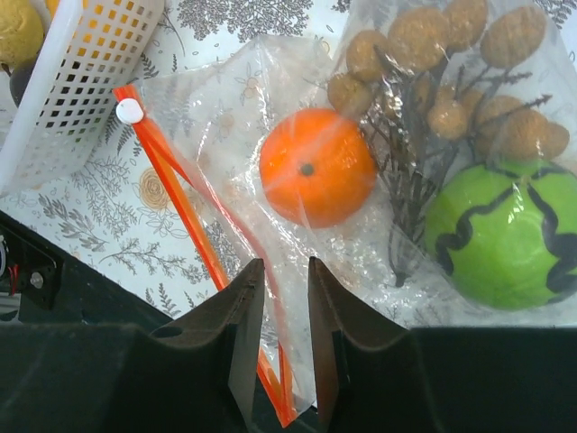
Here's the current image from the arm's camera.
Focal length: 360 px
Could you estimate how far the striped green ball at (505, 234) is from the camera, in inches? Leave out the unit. 6.2
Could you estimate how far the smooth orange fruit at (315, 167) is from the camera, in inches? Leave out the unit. 7.9
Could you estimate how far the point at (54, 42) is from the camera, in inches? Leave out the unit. 8.3
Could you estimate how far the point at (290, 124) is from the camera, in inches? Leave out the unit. 8.3
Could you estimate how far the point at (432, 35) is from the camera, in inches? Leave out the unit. 6.6
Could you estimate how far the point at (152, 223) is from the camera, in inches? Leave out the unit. 13.3
